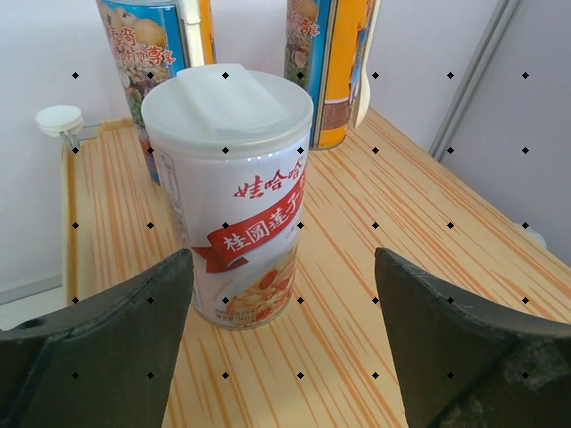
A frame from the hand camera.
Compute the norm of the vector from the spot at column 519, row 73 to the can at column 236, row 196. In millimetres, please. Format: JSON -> {"value_mm": 755}
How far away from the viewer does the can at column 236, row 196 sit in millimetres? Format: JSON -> {"value_mm": 127}
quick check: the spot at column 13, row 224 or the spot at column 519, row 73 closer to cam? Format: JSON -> {"value": "spot at column 13, row 224"}
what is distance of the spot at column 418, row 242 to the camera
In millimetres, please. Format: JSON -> {"value_mm": 247}
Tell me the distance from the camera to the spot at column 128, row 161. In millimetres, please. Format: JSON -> {"value_mm": 295}
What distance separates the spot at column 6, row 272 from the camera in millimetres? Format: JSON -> {"value_mm": 504}
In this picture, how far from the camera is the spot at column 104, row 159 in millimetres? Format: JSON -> {"value_mm": 293}
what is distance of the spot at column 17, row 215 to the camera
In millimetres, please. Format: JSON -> {"value_mm": 456}
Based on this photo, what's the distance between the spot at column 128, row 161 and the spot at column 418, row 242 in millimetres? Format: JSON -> {"value_mm": 243}
